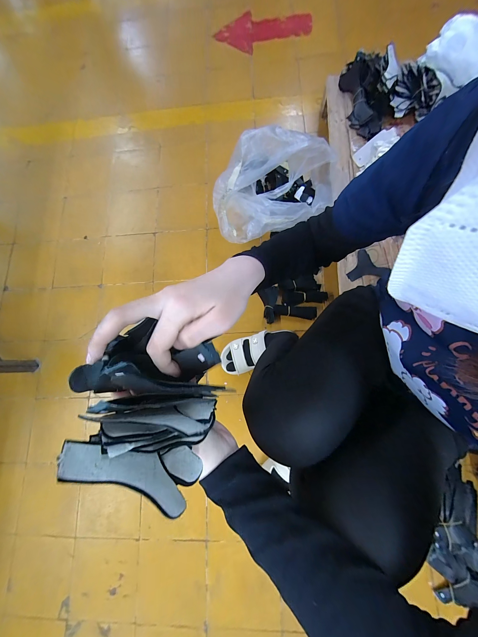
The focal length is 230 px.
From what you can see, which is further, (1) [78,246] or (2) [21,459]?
(1) [78,246]

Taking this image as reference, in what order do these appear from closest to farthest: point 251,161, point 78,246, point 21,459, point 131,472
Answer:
point 131,472, point 251,161, point 21,459, point 78,246

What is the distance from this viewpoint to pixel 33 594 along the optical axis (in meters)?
0.643

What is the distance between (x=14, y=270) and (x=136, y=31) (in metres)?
1.263

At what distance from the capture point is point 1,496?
0.701 meters

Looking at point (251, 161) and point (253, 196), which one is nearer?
point (251, 161)

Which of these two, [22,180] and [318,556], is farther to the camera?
[22,180]

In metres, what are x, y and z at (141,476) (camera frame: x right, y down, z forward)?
(-0.078, 0.125, 0.182)

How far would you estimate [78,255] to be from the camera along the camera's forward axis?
0.868m

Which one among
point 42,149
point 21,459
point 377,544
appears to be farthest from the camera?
point 42,149

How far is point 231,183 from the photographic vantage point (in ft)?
2.215

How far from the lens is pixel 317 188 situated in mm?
794

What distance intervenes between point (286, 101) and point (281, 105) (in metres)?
0.033

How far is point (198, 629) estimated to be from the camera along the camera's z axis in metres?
0.596

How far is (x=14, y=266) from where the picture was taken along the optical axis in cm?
86.4

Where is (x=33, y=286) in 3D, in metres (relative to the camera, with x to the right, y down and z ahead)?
(-0.763, -0.119, 0.849)

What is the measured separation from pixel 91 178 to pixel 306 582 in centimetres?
125.6

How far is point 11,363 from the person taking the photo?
0.719 meters

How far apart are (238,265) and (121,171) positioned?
3.196 feet

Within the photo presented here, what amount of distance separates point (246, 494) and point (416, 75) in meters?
1.108

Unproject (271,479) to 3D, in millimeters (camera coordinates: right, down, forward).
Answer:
(32, 161, 230)

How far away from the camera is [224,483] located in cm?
21.7

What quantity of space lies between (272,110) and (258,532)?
132.3cm
